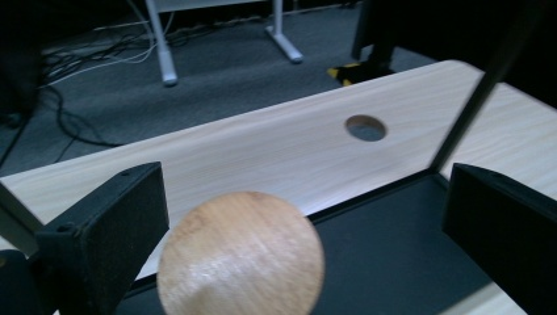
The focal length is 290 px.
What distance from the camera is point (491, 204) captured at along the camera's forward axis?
0.233 ft

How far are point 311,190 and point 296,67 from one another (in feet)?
4.970

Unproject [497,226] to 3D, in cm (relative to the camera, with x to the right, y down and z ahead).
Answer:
(5.4, 1.7, 7.0)

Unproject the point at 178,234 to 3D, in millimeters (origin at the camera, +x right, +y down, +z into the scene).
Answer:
(-44, 34, 126)

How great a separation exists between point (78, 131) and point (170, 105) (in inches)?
16.07

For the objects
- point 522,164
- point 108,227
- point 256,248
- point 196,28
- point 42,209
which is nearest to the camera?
point 108,227

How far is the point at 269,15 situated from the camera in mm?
2149

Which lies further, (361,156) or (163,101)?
(163,101)

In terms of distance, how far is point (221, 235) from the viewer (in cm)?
12.5

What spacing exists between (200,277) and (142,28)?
2096 millimetres

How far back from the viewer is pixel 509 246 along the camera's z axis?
0.221 ft

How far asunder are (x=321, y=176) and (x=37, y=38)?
2.054 m

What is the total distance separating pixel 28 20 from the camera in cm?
154.3

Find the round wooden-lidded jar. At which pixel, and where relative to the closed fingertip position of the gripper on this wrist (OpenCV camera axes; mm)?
(239,257), offset (-26, 34, 5)

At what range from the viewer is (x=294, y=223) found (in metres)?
0.129

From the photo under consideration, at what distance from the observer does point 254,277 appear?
113 millimetres

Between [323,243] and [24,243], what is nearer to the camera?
[24,243]

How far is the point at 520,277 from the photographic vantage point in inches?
2.56
